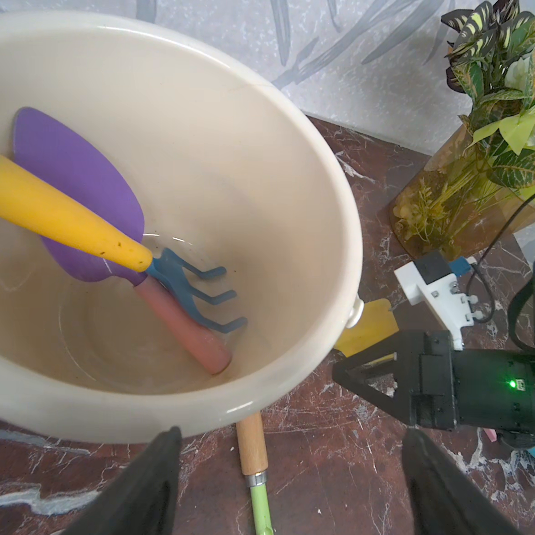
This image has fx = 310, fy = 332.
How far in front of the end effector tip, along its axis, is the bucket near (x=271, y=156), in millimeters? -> 183 mm
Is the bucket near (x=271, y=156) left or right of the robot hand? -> Left
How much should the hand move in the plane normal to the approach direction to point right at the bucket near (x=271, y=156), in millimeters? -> Left 14 mm / up 56 mm
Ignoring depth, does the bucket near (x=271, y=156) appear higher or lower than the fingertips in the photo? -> Higher
